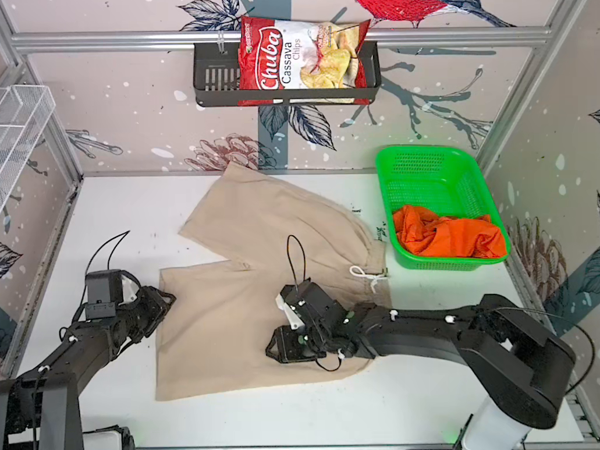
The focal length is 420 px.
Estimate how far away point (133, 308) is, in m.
0.79
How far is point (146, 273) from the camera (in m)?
1.04
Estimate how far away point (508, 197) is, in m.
1.14
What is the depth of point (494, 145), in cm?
116.3
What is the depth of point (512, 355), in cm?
50.5
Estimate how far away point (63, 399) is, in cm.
44.2
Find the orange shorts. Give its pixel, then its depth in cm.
(419, 230), 96.9 cm
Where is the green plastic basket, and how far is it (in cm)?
(444, 181), 119.4 cm
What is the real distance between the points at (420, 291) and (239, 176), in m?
0.57
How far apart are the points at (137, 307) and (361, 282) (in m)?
0.50
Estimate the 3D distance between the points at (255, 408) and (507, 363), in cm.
55.2
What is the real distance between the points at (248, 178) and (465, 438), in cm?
81.1
